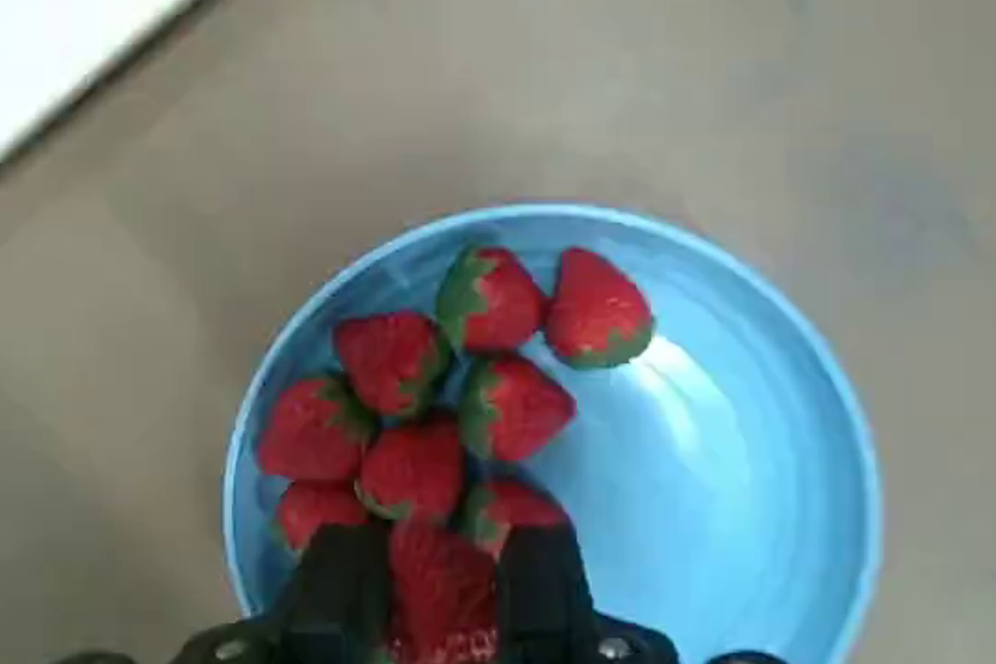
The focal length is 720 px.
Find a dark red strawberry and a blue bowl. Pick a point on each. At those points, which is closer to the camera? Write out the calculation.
Dark red strawberry: at (601, 318), depth ≈ 20.0 cm
Blue bowl: at (713, 473), depth ≈ 23.2 cm
Compare the depths: 20.0 < 23.2
Closer to the camera: dark red strawberry
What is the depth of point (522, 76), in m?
0.219
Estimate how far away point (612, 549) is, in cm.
23.8
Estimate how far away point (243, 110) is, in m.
0.224
